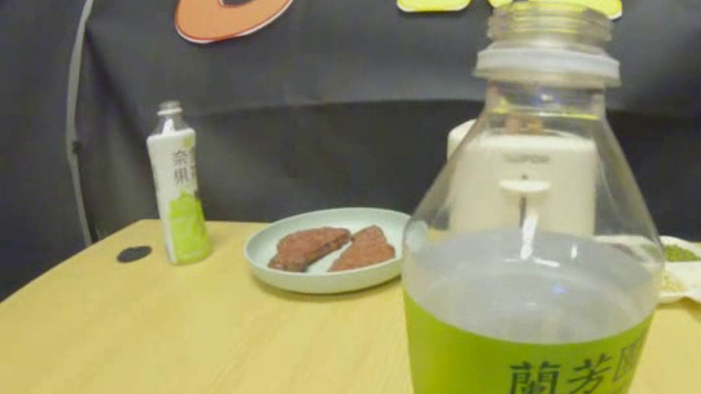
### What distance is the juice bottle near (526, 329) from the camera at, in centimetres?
The juice bottle near (526, 329) sits about 7.1 cm away.

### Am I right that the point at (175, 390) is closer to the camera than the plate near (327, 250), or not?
Yep.

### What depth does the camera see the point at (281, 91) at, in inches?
The camera is 25.1 in from the point at (281, 91).

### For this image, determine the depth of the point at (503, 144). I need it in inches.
It's about 3.4 in away.

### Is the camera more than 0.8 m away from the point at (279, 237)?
Nope.

